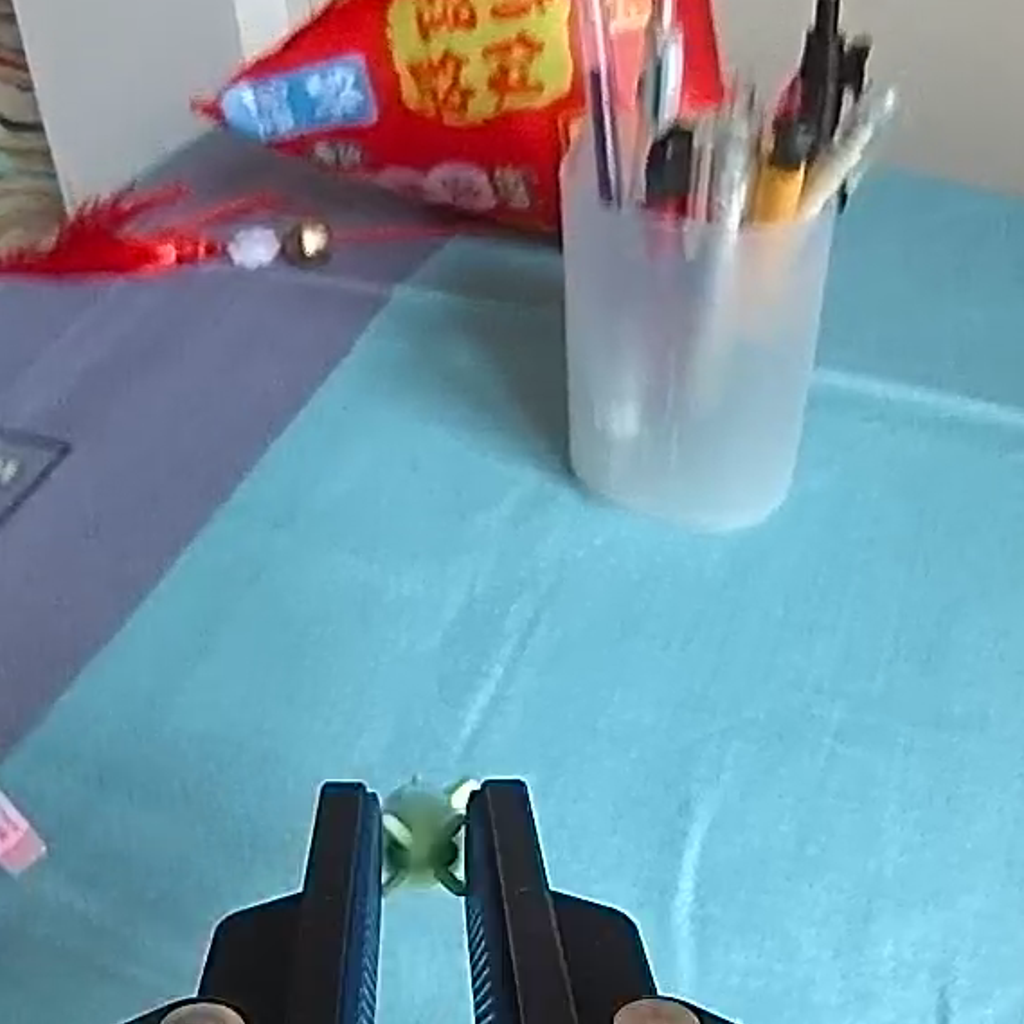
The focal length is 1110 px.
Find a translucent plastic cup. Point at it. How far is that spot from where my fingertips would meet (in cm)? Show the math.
Where the fingertips would meet: at (426, 831), depth: about 12.9 cm
Translucent plastic cup: at (691, 332), depth: about 25.5 cm
Ahead = object depth - fingertip depth = 25.5 - 12.9 = 12.6 cm
Right of the fingertips: about 6.4 cm
Down from the fingertips: about -8.2 cm
Distance = sqrt(ahead^2 + right^2 + down^2) = sqrt(12.6^2 + 6.4^2 + (-8.2)^2) = 16.3 cm
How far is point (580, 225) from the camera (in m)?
0.255
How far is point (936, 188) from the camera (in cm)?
43.5
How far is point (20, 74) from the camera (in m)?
0.981
